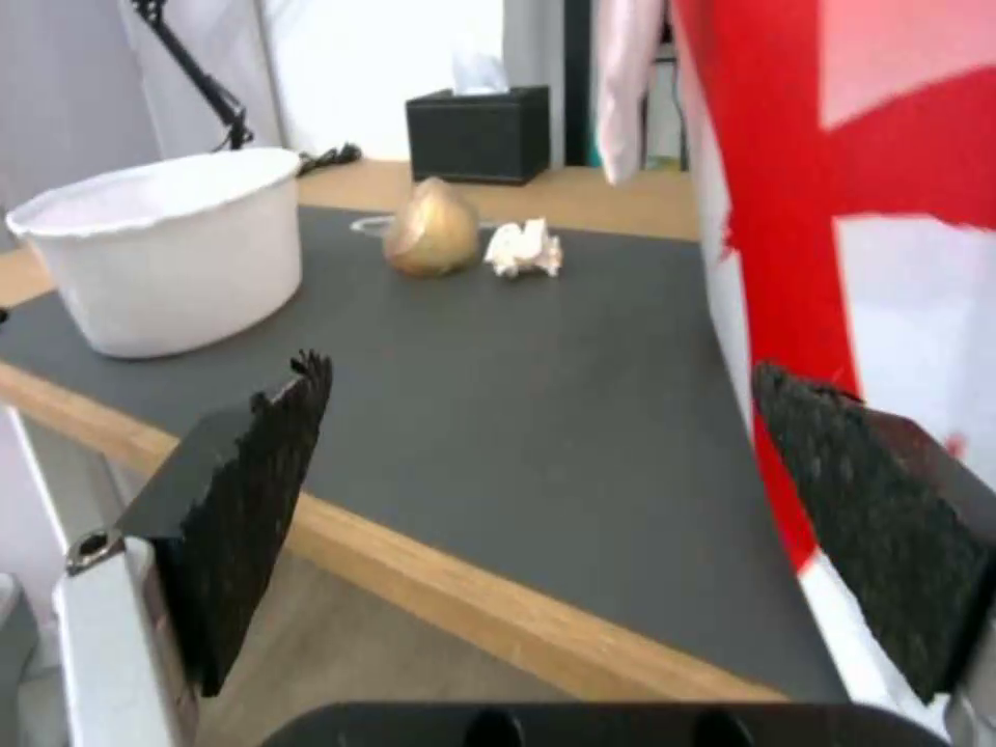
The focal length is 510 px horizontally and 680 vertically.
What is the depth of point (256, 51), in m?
1.047
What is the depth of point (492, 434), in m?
0.317
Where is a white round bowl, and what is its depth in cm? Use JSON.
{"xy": [161, 249], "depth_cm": 37.6}
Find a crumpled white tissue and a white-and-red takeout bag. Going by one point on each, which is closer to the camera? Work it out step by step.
Crumpled white tissue: pixel (526, 249), depth ~ 47.4 cm
White-and-red takeout bag: pixel (861, 227), depth ~ 14.5 cm
Depths: 14.5 < 47.4
Closer to the camera: white-and-red takeout bag
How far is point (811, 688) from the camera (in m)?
0.189
